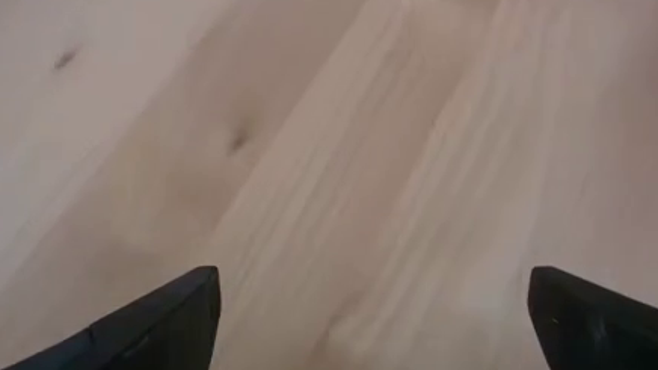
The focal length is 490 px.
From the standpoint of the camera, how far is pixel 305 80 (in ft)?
0.55

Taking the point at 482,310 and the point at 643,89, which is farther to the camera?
the point at 643,89

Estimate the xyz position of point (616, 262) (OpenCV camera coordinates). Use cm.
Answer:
(8.4, 2.3, 14.0)

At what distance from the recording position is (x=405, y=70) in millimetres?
170

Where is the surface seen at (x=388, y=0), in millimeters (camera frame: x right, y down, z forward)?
(22, -68, 183)

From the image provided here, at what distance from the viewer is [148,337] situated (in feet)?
0.24

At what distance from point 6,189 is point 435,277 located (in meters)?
0.14

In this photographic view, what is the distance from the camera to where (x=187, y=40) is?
0.582ft

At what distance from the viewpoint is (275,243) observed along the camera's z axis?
14.4cm

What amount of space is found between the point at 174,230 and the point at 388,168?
0.07 meters

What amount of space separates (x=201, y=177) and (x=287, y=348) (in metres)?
0.06

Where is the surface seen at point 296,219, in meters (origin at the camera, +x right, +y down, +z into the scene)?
(-0.010, 0.011, 0.148)

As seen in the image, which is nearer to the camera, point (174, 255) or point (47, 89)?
point (174, 255)

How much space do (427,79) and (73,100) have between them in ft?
0.40

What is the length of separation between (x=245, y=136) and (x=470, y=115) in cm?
7.4

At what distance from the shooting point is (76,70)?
173 millimetres

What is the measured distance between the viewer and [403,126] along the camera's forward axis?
161mm

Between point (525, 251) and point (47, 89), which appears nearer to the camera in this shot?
point (525, 251)

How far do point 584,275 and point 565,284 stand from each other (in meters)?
0.06

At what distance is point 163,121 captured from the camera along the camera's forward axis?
163mm

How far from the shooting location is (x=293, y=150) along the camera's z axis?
158mm
